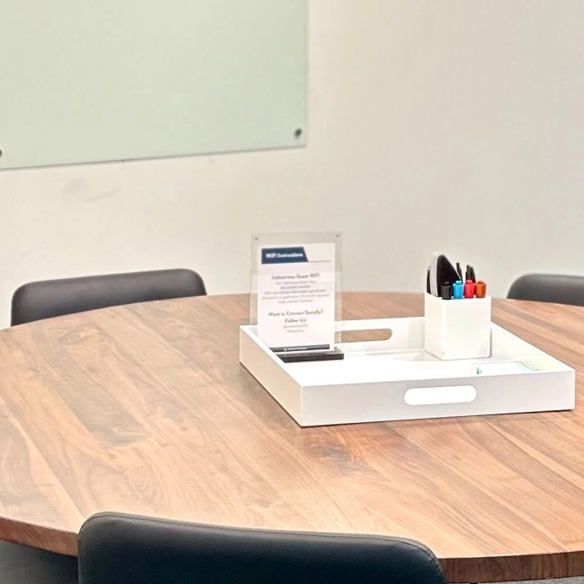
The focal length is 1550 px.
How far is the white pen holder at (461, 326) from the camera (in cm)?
249.2
